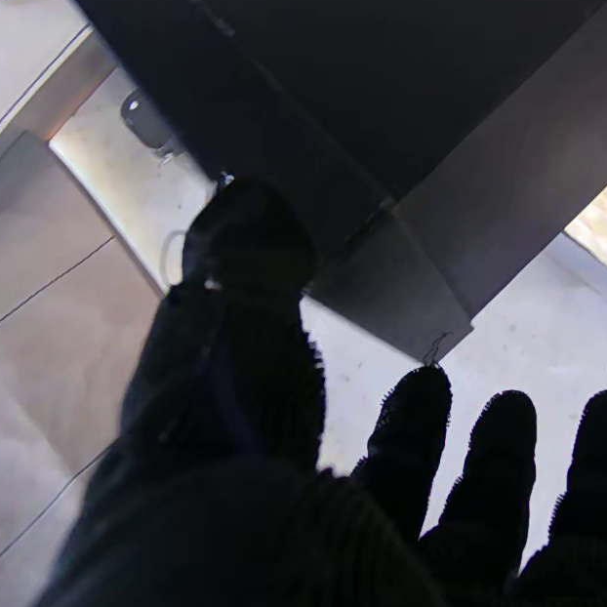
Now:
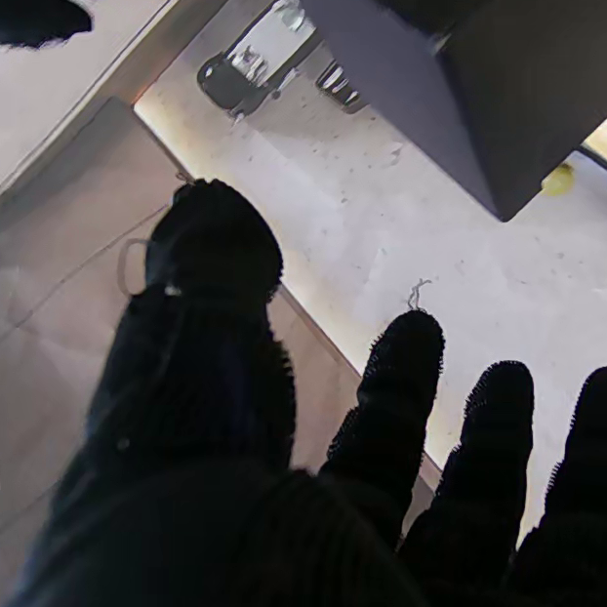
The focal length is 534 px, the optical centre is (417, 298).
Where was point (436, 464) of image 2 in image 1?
hidden
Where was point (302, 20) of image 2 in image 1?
hidden
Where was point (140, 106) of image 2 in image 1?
[56, 142]
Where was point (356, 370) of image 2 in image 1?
hidden
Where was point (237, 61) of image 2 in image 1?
hidden
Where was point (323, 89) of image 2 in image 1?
hidden
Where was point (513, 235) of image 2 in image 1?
hidden
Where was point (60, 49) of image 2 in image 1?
out of view
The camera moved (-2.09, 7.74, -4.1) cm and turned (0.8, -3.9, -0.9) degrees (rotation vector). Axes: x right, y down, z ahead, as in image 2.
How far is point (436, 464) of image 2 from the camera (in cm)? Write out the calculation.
In image 1: hidden, so can't triangulate
Depth ≈ 46.3 cm
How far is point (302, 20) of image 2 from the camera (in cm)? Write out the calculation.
In image 1: hidden, so can't triangulate
Depth ≈ 76.0 cm
